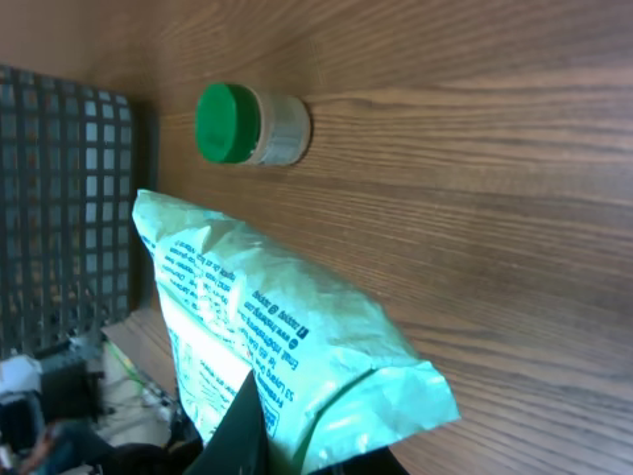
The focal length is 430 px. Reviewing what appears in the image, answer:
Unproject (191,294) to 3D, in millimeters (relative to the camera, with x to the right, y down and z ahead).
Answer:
(-33, 15, 112)

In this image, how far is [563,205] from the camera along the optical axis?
0.816 ft

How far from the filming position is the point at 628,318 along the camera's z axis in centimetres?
23.1

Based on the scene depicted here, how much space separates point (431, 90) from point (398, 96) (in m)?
0.028

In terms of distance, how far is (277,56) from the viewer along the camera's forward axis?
1.365ft

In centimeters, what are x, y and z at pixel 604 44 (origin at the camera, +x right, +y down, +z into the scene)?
(15.3, -10.3, 22.9)

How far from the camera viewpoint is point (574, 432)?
0.253 meters

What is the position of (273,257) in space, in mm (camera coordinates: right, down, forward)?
(-11, 5, 105)

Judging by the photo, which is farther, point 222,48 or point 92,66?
point 92,66

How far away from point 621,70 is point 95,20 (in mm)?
849

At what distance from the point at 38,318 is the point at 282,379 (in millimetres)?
594

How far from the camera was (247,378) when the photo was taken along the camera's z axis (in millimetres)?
86

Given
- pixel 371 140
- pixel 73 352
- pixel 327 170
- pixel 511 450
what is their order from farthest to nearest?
pixel 73 352
pixel 327 170
pixel 371 140
pixel 511 450

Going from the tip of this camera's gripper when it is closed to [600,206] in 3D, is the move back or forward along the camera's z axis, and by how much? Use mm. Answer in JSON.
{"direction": "forward", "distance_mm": 141}

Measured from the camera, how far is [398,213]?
1.082 ft

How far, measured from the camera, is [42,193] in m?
0.514

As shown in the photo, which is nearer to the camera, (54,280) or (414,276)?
(414,276)

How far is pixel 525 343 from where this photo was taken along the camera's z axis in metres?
0.269

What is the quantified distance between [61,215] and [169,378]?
286mm

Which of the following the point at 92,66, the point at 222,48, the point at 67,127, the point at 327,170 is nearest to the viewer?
the point at 327,170

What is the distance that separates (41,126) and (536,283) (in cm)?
53.9

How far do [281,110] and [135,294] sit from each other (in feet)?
1.429

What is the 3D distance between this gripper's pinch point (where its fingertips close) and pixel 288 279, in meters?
0.025

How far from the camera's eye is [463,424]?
0.304 meters

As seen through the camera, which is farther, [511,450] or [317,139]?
[317,139]

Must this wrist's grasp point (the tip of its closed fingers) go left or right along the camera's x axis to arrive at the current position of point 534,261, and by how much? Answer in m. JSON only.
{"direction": "right", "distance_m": 0.135}

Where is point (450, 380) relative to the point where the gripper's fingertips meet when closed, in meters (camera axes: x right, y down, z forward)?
(0.098, 0.068, 0.214)
